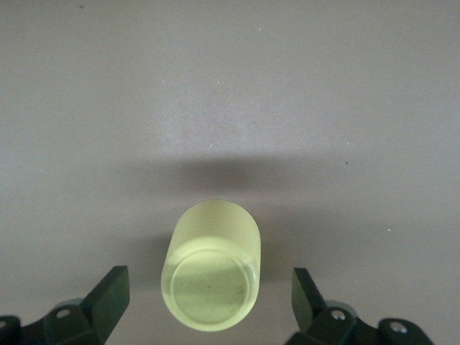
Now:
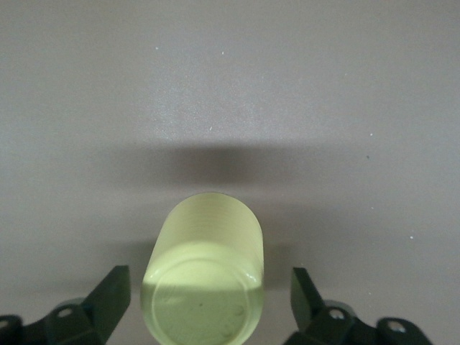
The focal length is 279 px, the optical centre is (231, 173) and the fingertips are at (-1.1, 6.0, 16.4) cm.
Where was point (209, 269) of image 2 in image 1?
[215, 258]
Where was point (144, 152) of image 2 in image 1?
[155, 168]
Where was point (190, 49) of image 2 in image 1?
[191, 81]
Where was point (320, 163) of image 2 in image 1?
[305, 170]
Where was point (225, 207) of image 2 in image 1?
[227, 211]
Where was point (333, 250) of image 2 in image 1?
[322, 245]
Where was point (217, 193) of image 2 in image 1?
[219, 200]
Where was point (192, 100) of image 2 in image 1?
[194, 123]
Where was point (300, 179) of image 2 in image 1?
[289, 184]
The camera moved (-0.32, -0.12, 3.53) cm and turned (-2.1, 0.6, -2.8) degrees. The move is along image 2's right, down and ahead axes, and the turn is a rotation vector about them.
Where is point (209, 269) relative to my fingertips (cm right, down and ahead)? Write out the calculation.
Match in image 1: (215, 258)
Lens distortion: small
Without the rotation = (215, 258) rotated by (2.1, -0.6, 2.8) degrees = (208, 246)
Parallax in y = 246 - 269 = -23 px
Pixels from centre = 246 - 173 = 73 px
Depth = (focal length · move down - pixels from centre · move ahead) / parallax = (279 · (-0.12) - 73 · 3.53) / (-23) = (-33.48 - 257.69) / (-23) = -291.17 / (-23) = 12.7 cm
Right of the camera = (x - centre x) · depth / focal length = (209 - 231) · 12.7 / 279 = -1.0 cm
Down from the camera = (y - centre y) · depth / focal length = (269 - 173) · 12.7 / 279 = 4.4 cm
From the fingertips = (right, down, depth) - fingertips = (-1.0, 4.4, 12.7) - (-1.1, 6.0, 16.4) = (0.1, -1.6, -3.7) cm
Would closing now pinch that exact spot? no
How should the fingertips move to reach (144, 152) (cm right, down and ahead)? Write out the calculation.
Match in image 1: (155, 168)
Lens distortion: small
Without the rotation = (155, 168) rotated by (2.1, -0.6, 2.8) degrees = (152, 154)
Parallax in x = 152 - 144 = 8 px, too small to triangulate
Depth ≈ 19.8 cm
Right of the camera = (x - centre x) · depth / focal length = (144 - 231) · 19.8 / 279 = -6.2 cm
Down from the camera = (y - centre y) · depth / focal length = (152 - 173) · 19.8 / 279 = -1.5 cm
From the fingertips = (right, down, depth) - fingertips = (-6.2, -1.5, 19.8) - (-1.1, 6.0, 16.4) = (-5.1, -7.5, 3.4) cm
Would closing now pinch that exact spot? no
